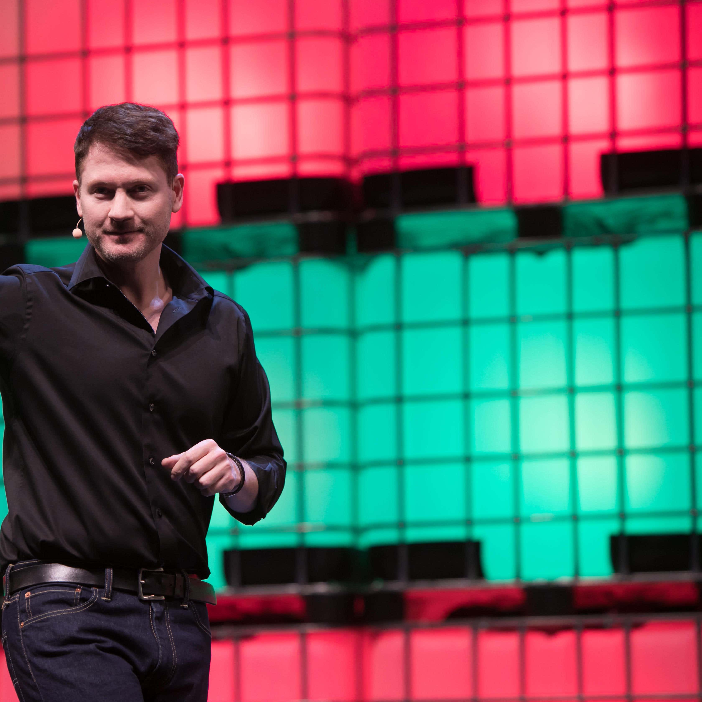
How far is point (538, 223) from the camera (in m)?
14.664
